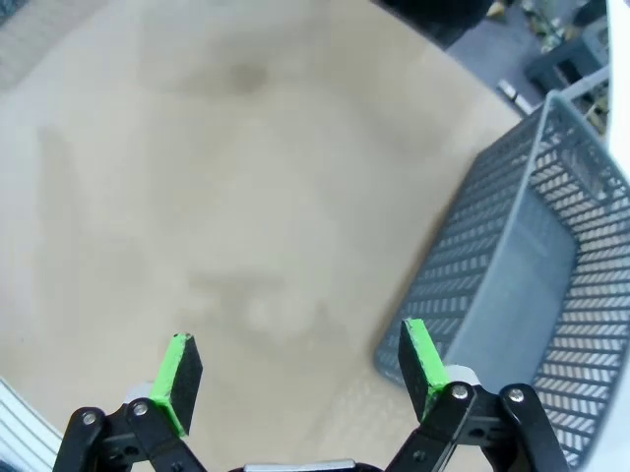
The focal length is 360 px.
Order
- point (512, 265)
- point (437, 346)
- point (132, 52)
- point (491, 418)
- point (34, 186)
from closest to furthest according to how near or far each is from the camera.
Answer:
point (491, 418) → point (437, 346) → point (34, 186) → point (132, 52) → point (512, 265)

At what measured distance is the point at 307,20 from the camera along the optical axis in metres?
0.357

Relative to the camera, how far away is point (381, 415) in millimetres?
308

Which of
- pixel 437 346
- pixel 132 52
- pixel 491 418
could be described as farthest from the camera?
pixel 132 52

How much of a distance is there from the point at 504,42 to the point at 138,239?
2274 millimetres

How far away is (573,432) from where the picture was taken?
0.251m

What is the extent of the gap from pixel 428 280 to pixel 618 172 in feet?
0.828

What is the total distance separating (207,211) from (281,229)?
0.067 m

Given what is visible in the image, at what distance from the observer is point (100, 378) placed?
0.258 m

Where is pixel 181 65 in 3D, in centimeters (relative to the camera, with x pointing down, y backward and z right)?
(-18.1, -31.6, -13.5)

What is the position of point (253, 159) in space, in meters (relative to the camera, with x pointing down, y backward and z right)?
(-0.077, -0.318, -0.056)

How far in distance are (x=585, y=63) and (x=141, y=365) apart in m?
2.162

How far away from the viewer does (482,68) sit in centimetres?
160.6

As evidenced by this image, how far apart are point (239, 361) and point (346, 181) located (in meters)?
0.190

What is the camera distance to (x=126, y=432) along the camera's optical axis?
82 millimetres

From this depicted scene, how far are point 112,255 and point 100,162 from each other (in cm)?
8.8

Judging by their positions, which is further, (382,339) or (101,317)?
(382,339)

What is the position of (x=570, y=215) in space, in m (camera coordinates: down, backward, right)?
(-0.036, -0.376, 0.327)

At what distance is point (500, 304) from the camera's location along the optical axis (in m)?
0.351

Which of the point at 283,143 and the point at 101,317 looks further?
the point at 283,143

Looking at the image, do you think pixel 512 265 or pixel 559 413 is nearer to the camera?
pixel 559 413

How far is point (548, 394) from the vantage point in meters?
0.312

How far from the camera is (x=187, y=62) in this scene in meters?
0.318
